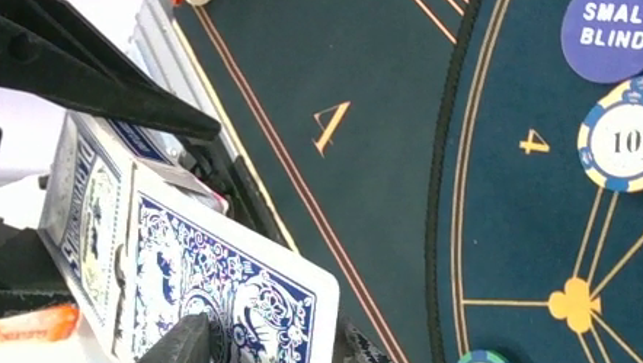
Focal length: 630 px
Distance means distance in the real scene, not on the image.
Please compute the straight-line distance between the point at (533, 349) and the point at (300, 230).
My estimate is 8.0 in.
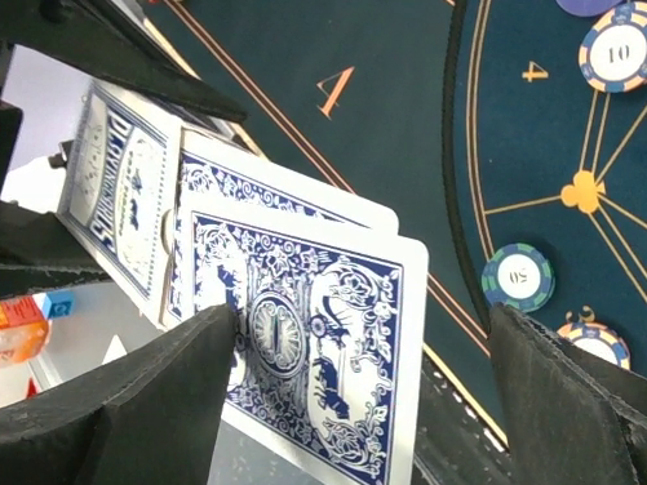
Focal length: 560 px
Please compute the straight-line distance between the point at (198, 174) and the point at (235, 454).
My estimate is 18.5 in.
